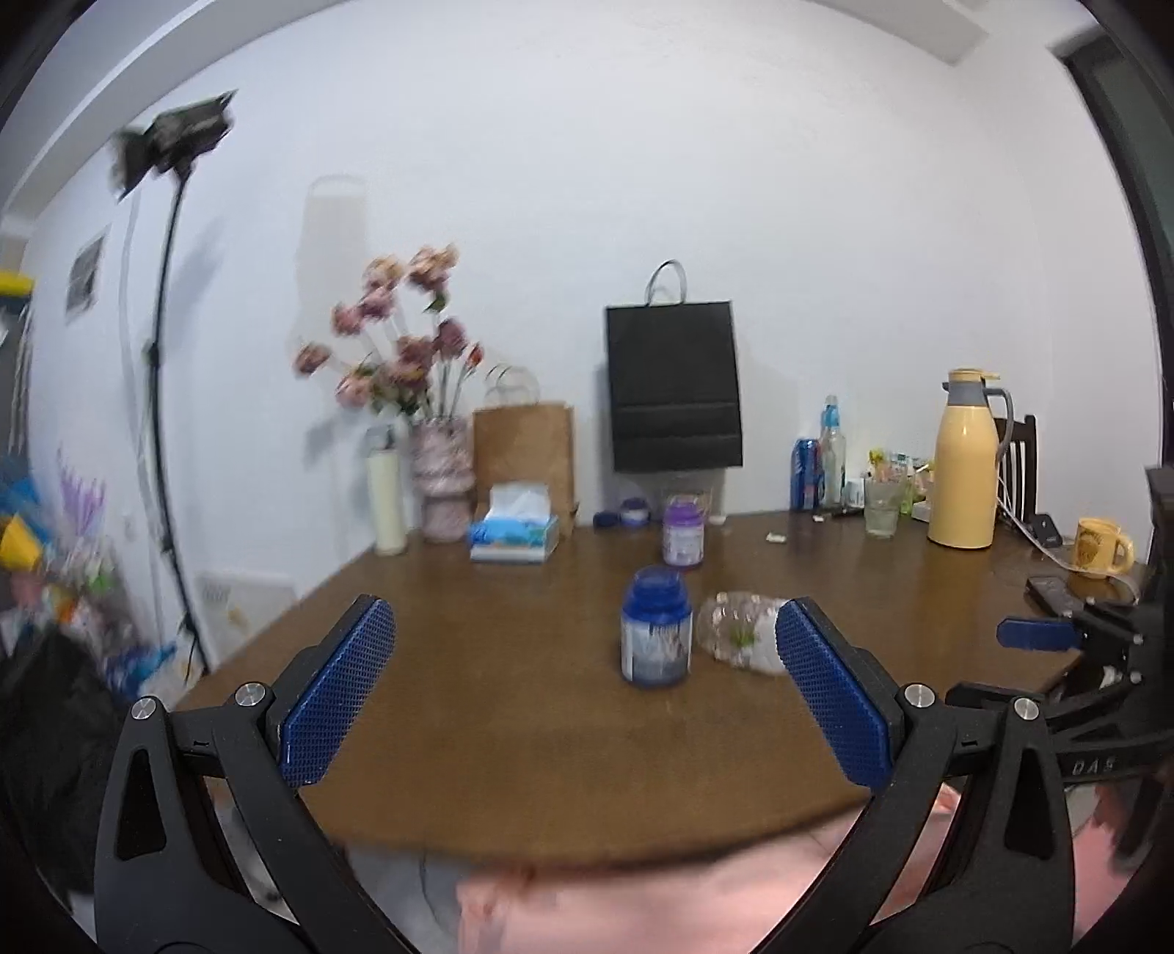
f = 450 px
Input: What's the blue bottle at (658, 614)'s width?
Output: Approximately 6.0 cm.
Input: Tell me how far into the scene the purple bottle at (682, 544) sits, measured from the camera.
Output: Approximately 66.3 cm.
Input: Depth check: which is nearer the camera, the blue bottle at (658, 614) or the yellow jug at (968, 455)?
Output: The blue bottle.
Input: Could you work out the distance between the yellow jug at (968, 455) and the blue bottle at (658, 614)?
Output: Approximately 63.1 cm.
